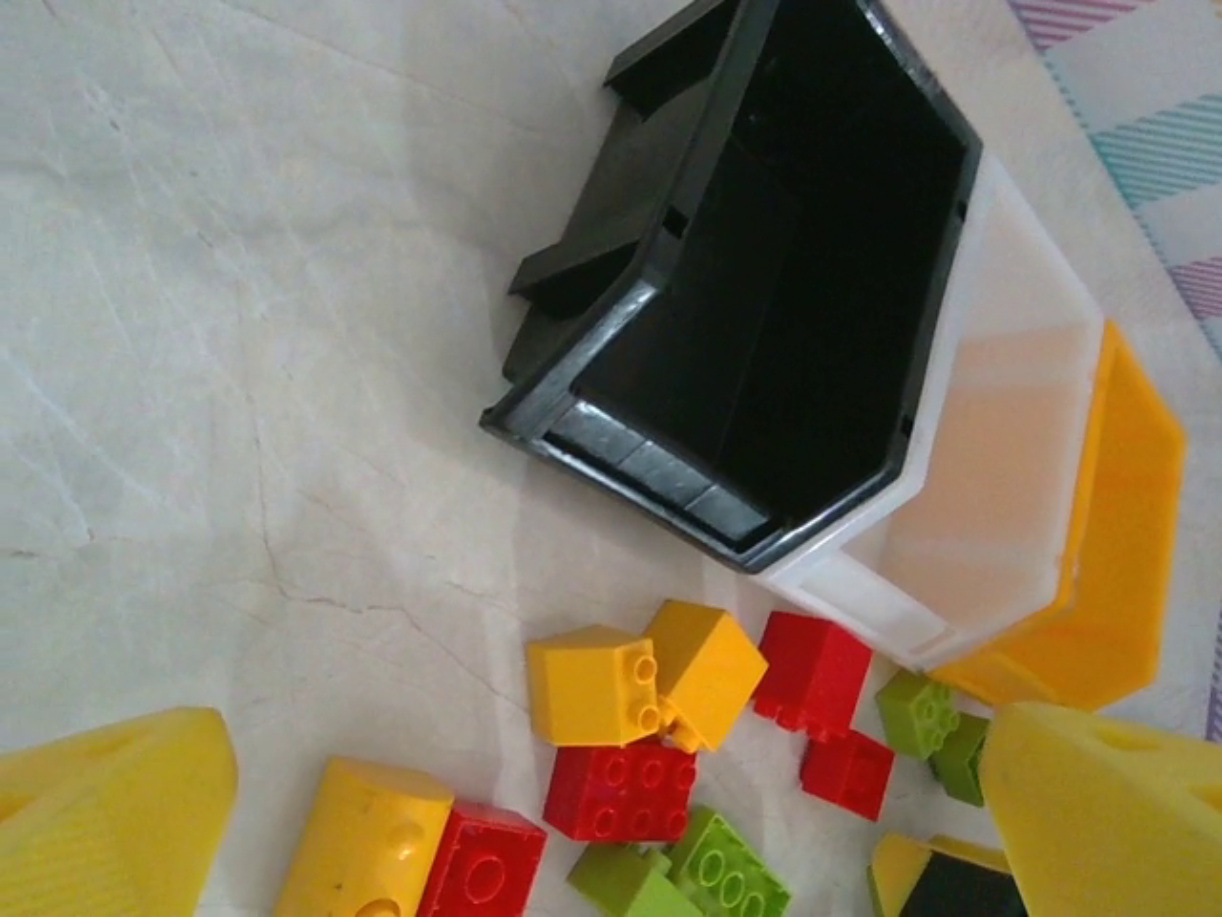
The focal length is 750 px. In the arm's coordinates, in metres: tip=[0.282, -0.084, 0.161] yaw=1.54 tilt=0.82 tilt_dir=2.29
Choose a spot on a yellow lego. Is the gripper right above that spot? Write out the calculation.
Yellow lego: pixel (367, 849)
Going straight down, the gripper lands at: (280, 620)
Offset right in the picture ~ 0.015 m
Offset up in the picture ~ -0.057 m
Picture right, in the arm's axes = (cos(yaw), sin(yaw)) = (cos(1.54), sin(1.54)) = (0.031, 1.000)
Picture up, in the arm's axes = (-sin(yaw), cos(yaw)) = (-1.000, 0.031)
Move = offset right * picture right + offset up * picture up = 0.015 * (0.031, 1.000) + (-0.057) * (-1.000, 0.031) = (0.057, 0.013) m
Goal = tip + move = (0.282, -0.084) + (0.057, 0.013) = (0.339, -0.071) m
Length of the move = sqrt(0.057**2 + 0.013**2) = 0.058 m
Lined up (within 0.02 m)? 0.058 >= 0.02, so no
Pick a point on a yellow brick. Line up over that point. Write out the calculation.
Yellow brick: pixel (592, 673)
Going straight down, the gripper lands at: (280, 620)
Offset right in the picture ~ 0.089 m
Offset up in the picture ~ -0.022 m
Picture right, in the arm's axes = (cos(yaw), sin(yaw)) = (cos(1.54), sin(1.54)) = (0.031, 1.000)
Picture up, in the arm's axes = (-sin(yaw), cos(yaw)) = (-1.000, 0.031)
Move = offset right * picture right + offset up * picture up = 0.089 * (0.031, 1.000) + (-0.022) * (-1.000, 0.031) = (0.025, 0.088) m
Goal = tip + move = (0.282, -0.084) + (0.025, 0.088) = (0.307, 0.004) m
Length of the move = sqrt(0.025**2 + 0.088**2) = 0.091 m
Lined up before moving (within 0.02 m)? 0.091 >= 0.02, so no
